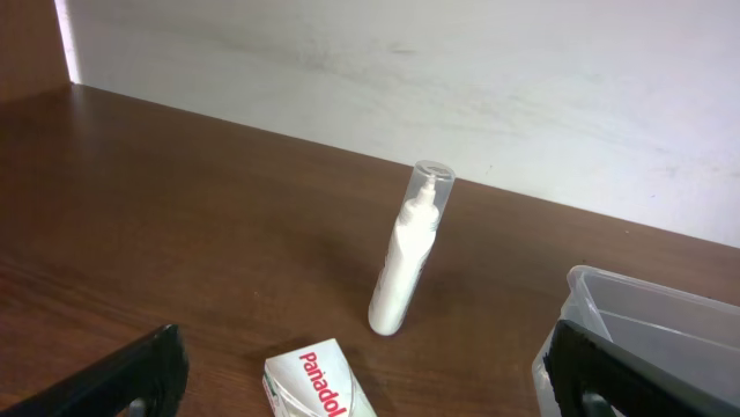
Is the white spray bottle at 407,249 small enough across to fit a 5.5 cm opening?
Yes.
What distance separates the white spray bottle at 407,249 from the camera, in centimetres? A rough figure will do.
27 cm.
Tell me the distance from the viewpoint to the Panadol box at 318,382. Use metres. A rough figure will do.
0.23 m.
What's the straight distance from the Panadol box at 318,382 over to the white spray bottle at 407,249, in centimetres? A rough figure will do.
10 cm.
